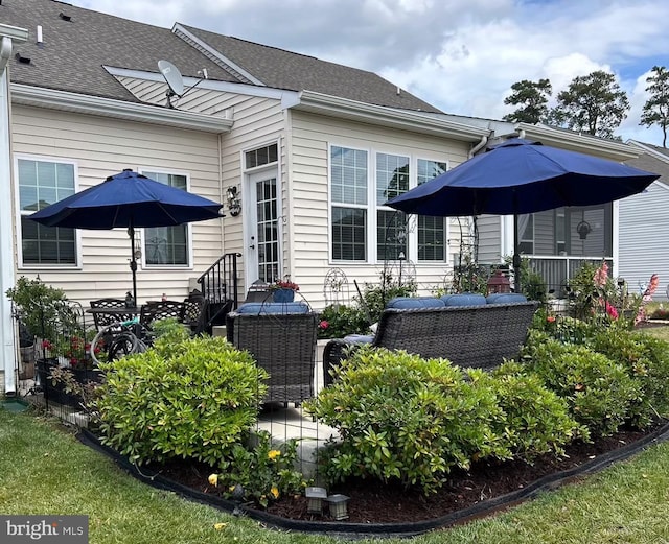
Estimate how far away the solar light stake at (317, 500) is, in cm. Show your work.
Edges: (315, 486), (315, 514)
Physical size ≈ 13.6 cm
Apparent size = 514 - 486 = 28 px
Focal length ≈ 590 px
Distance from the camera = focal length * physical size / apparent size = 590 * 13.6 / 28 = 286.6 cm
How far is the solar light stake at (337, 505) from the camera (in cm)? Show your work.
Edges: (338, 493), (338, 521)
Physical size ≈ 13.2 cm
Apparent size = 521 - 493 = 28 px
Distance from the camera = focal length * physical size / apparent size = 590 * 13.2 / 28 = 278.1 cm
